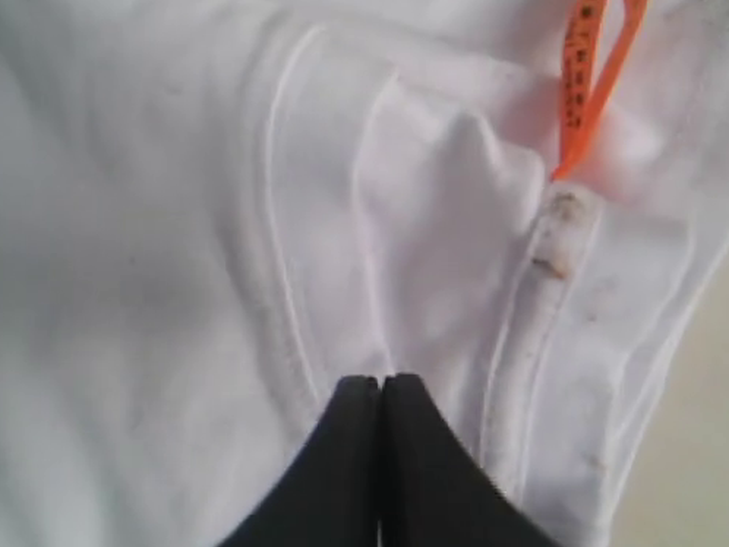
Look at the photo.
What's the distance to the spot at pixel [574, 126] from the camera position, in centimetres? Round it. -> Roughly 16 centimetres.
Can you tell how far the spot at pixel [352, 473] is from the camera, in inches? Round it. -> 3 inches or so.
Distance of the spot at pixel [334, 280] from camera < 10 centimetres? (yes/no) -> no
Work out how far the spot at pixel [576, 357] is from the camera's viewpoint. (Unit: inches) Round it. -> Roughly 6 inches.
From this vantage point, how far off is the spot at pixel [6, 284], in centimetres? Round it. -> Estimated at 18 centimetres.
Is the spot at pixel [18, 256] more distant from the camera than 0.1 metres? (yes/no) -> yes
